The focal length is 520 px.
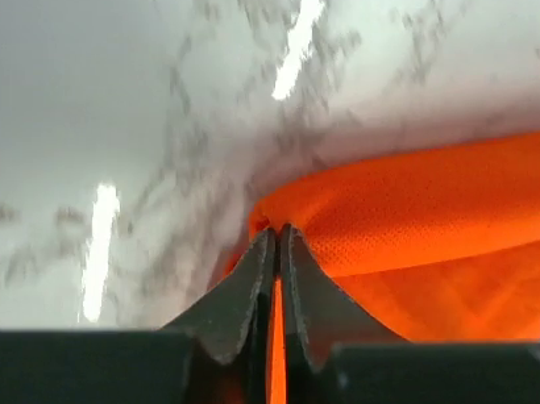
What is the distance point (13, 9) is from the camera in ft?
0.332

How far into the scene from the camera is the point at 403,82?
0.552 feet

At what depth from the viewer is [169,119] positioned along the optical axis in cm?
13.7

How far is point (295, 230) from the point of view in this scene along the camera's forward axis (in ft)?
0.448

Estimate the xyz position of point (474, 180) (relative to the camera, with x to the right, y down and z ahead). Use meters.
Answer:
(0.074, -0.008, 0.185)

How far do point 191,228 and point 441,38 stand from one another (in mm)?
102

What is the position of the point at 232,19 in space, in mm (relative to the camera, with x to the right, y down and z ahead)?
(-9, -45, 124)

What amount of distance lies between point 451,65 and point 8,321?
0.167m

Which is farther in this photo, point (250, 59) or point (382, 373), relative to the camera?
point (250, 59)

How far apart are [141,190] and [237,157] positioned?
0.100 ft

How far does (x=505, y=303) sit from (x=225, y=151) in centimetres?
20.1

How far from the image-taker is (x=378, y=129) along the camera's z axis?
180mm

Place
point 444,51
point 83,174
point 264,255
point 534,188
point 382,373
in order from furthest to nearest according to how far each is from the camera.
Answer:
point 534,188, point 444,51, point 83,174, point 264,255, point 382,373

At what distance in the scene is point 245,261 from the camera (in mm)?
113

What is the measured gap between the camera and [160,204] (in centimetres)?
15.8

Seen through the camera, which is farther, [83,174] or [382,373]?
[83,174]

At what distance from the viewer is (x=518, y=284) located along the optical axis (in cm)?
27.7

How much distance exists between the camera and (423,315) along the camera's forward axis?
24.5 centimetres

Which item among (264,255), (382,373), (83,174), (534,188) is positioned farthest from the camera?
(534,188)

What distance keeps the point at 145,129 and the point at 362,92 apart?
2.75 inches

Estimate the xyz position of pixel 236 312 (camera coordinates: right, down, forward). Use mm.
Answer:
(-5, 18, 86)

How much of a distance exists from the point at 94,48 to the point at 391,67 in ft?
0.300

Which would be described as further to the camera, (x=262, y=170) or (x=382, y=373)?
(x=262, y=170)
